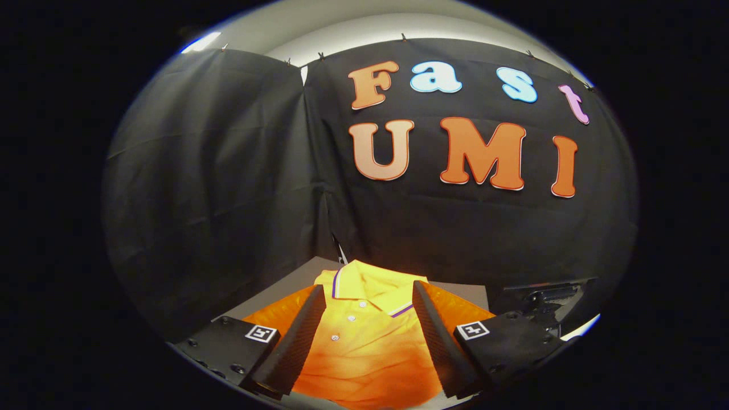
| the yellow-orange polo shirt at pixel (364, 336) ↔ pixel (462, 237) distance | 65.7 cm |
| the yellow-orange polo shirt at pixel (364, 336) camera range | 19.9 cm |
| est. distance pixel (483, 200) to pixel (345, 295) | 64.9 cm |
